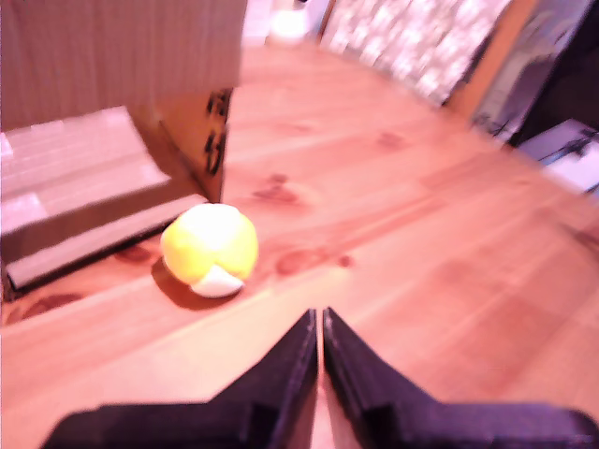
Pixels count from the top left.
Taking depth into account, the point at [126, 402] and the point at [322, 274] are 14.4 cm apart.
Weighing the point at [128, 289] against the point at [322, 274] for camera distance, the nearer is the point at [128, 289].
The camera is separated from the point at [274, 421] by 6.1 cm.
The point at [342, 425] is at a depth of 9.1 cm.
Relative to the camera, the point at [126, 402] sits at a depth of 20.4 cm.
Along the camera's viewing axis, the point at [494, 288] is 32.4 cm out.
